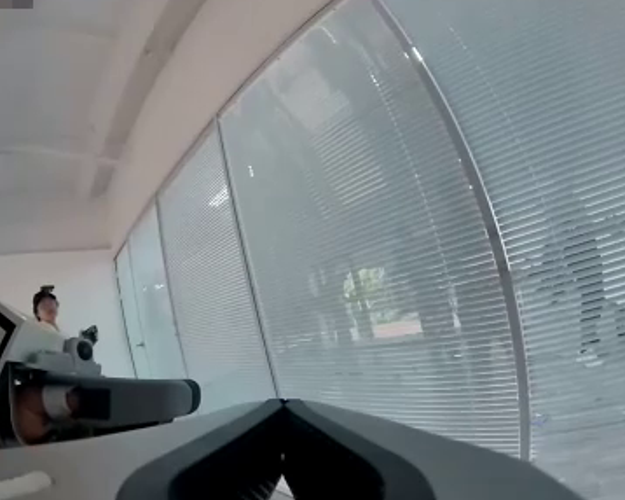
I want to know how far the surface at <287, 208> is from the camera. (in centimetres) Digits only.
121.6
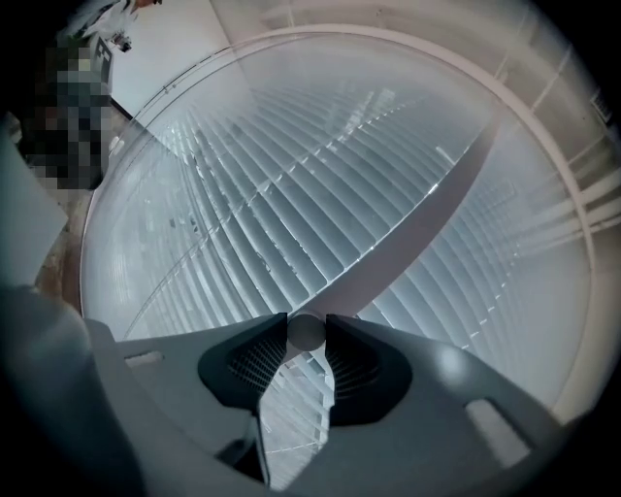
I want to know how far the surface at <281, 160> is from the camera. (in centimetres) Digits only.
21.4
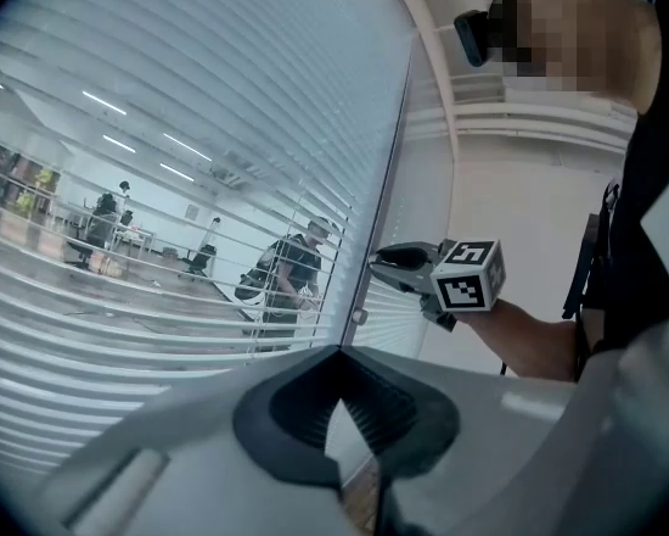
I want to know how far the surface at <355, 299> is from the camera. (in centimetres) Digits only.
35.4
